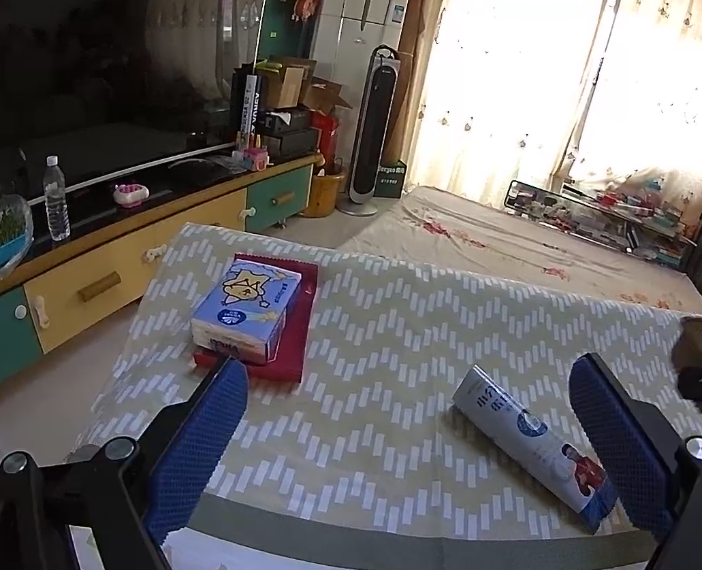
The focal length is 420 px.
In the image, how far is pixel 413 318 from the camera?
31.7cm

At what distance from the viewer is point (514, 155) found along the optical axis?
2518mm

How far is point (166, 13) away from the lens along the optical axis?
1192 mm

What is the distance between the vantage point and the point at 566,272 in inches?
67.76

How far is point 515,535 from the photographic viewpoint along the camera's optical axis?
178mm

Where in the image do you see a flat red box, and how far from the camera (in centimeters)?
(297, 337), 28.9 centimeters

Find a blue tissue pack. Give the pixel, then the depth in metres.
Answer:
(246, 304), 0.268 metres

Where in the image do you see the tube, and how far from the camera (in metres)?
(534,437), 0.209 metres

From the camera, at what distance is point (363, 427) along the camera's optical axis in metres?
0.236

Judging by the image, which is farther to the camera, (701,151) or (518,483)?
(701,151)

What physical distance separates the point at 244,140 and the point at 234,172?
266 mm

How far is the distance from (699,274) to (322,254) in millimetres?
2485

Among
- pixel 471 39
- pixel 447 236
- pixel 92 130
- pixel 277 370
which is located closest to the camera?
pixel 277 370

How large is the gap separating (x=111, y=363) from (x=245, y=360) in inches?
43.40

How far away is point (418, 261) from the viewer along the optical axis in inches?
63.52

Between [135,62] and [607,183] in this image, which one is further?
[607,183]

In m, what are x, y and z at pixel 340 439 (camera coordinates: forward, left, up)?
(0.227, 0.007, -0.088)

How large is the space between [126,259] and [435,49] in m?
2.307

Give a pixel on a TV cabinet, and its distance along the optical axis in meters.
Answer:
(88, 277), 1.065 meters

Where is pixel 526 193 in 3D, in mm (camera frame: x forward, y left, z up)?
(2382, -1079, 559)

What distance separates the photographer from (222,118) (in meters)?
1.734
